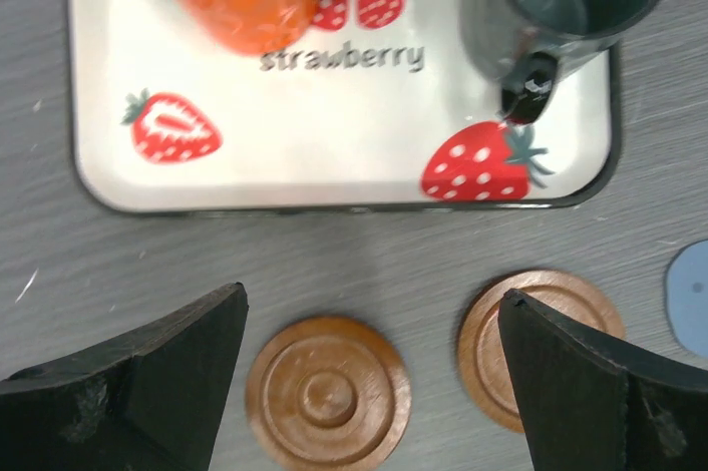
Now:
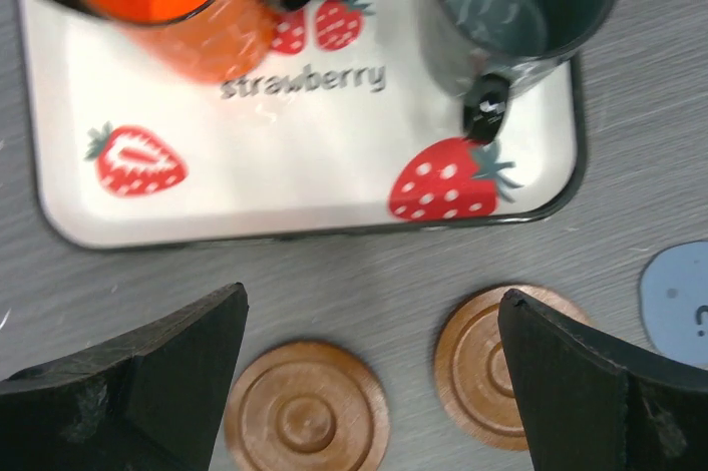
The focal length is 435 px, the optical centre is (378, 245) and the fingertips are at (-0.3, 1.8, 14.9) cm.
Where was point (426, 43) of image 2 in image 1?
[467, 25]
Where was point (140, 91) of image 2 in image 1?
[179, 59]
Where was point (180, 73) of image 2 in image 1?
[221, 41]
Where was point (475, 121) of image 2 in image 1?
[520, 100]
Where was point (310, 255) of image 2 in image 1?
[340, 230]
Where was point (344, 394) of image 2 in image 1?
[366, 371]
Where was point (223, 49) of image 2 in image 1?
[266, 18]
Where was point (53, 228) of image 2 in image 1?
[87, 190]
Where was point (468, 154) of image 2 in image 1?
[502, 139]
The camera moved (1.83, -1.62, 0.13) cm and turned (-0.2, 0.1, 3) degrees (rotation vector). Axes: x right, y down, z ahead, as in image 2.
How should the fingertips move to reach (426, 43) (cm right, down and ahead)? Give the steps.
In image 1: (467, 25)
Lens distortion: small
Without the rotation = (467, 25) rotated by (0.2, -0.1, -3) degrees = (455, 19)
Disparity in x = 455 - 426 = 29 px
Pixels from centre = 455 - 378 = 77 px
Depth = (focal length * move right - pixels from centre * move ahead) / disparity = (435 * 1.83 - 77 * 0.13) / 29 = (796.05 - 10.01) / 29 = 786.04 / 29 = 27.1 cm
Right of the camera = (x - centre x) * depth / focal length = (426 - 378) * 27.1 / 435 = 3.0 cm
Down from the camera = (y - centre y) * depth / focal length = (43 - 245) * 27.1 / 435 = -12.6 cm
From the fingertips = (right, down, depth) - fingertips = (3.0, -12.6, 27.1) - (-0.3, 1.8, 14.9) = (3.3, -14.4, 12.2) cm
Between the fingers? no
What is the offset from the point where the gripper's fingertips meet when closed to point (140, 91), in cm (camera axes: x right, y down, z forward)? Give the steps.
In image 1: (179, 59)
Lens distortion: small
Without the rotation = (179, 59) rotated by (0.2, -0.1, -3) degrees = (168, 68)
Disparity in x = 168 - 140 = 28 px
Pixels from centre = 168 - 378 = -210 px
Depth = (focal length * move right - pixels from centre * move ahead) / disparity = (435 * 1.83 - (-210) * 0.13) / 28 = (796.05 - (-27.3)) / 28 = 823.35 / 28 = 29.4 cm
Right of the camera: about -16.3 cm
Down from the camera: about -10.6 cm
From the fingertips = (right, down, depth) - fingertips = (-16.3, -10.6, 29.4) - (-0.3, 1.8, 14.9) = (-16.0, -12.4, 14.5) cm
Between the fingers? no
